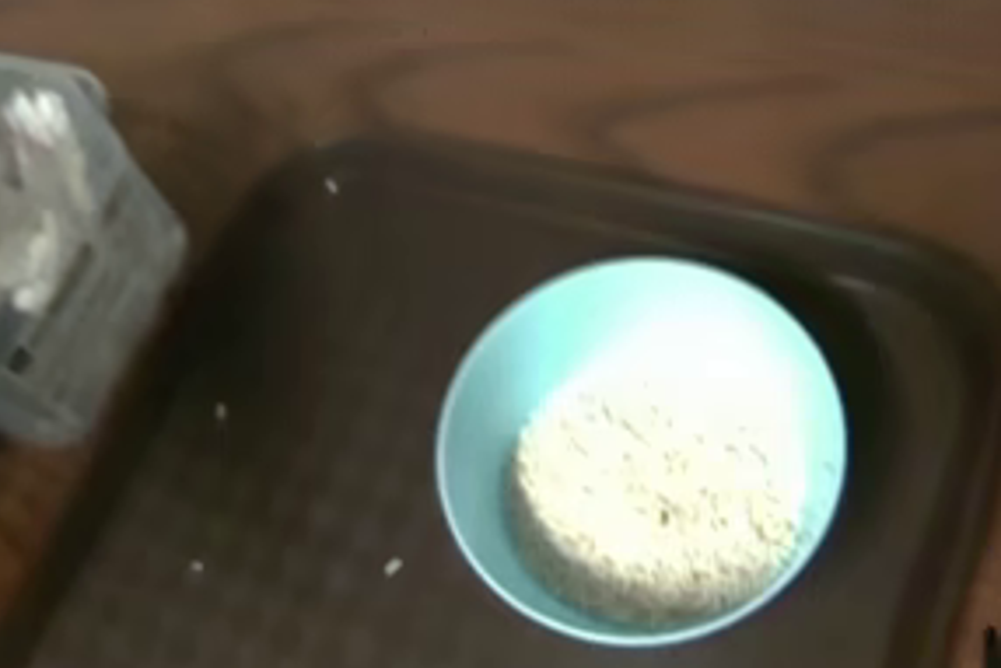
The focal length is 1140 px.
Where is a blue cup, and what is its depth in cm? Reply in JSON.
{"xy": [663, 316], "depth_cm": 36.7}
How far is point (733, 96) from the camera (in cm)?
44.3
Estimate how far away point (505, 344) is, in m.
0.369
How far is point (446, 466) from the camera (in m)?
0.355
